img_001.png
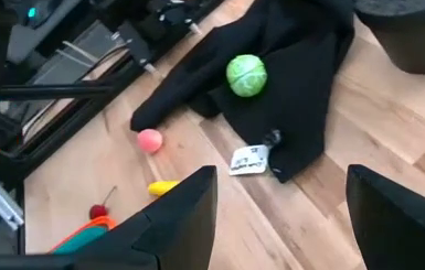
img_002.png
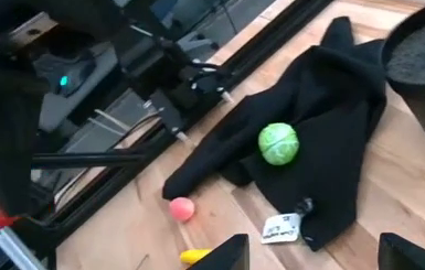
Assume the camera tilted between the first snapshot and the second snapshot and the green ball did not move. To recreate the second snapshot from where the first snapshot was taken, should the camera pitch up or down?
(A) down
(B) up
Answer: B
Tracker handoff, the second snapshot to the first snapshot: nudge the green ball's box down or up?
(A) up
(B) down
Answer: A
